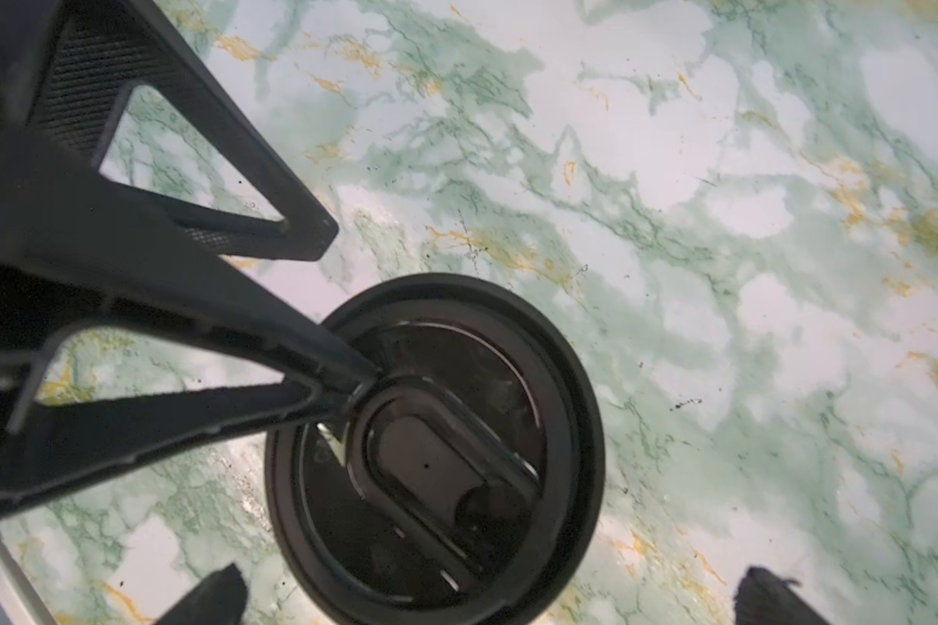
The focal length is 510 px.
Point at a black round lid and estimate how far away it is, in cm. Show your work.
Pixel: (432, 498)
Endpoints: (340, 418), (588, 538)
Size in the image = √((588 - 340)² + (538 - 418)²) = 276 px
True size ≈ 6.5 cm
Distance from the camera = focal length × true size / size in the image = 510 × 6.5 / 276 = 12.0 cm
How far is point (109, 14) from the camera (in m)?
0.11
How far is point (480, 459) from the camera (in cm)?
11.9
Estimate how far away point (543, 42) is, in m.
0.27
